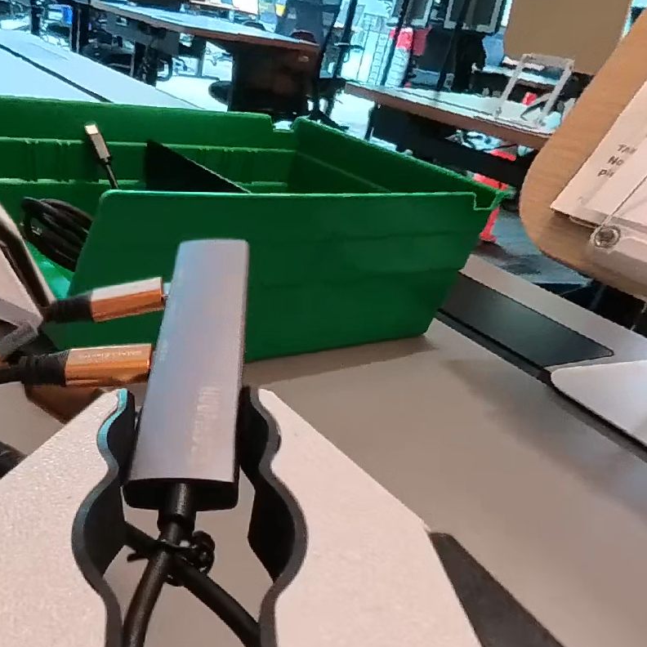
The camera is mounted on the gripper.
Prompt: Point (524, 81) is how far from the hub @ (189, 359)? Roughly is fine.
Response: 3.87 m

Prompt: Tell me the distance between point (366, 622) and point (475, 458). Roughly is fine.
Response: 0.30 m

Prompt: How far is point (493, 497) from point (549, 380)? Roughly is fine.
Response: 0.18 m

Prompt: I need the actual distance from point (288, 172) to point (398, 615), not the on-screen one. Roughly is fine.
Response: 0.55 m

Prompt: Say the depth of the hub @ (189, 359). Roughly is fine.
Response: 0.15 m

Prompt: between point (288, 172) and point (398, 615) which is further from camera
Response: point (288, 172)

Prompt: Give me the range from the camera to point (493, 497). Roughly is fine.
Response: 0.33 m

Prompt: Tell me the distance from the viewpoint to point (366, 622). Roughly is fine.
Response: 0.08 m

